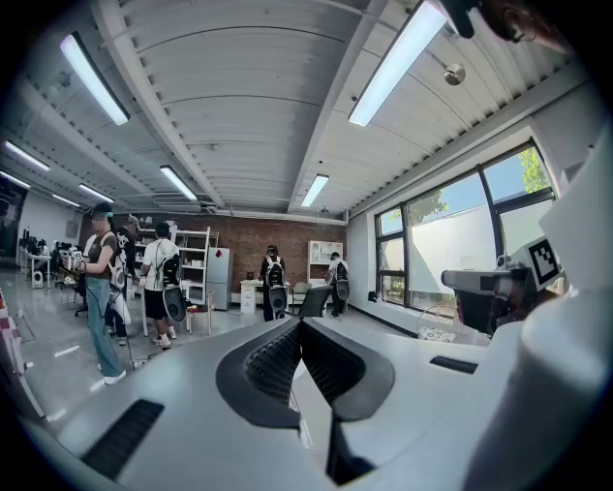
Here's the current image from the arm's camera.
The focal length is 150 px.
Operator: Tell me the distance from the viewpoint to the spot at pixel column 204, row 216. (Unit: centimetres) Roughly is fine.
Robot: The spot at pixel column 204, row 216 sits about 361 centimetres away.
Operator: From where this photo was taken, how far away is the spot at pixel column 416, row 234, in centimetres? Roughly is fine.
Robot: Roughly 250 centimetres.
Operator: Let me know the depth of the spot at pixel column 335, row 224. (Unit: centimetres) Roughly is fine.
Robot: The depth is 426 centimetres.
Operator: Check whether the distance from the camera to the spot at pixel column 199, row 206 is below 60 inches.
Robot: No
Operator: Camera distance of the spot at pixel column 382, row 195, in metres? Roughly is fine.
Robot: Around 2.89 metres.
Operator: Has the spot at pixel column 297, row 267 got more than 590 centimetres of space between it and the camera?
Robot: No
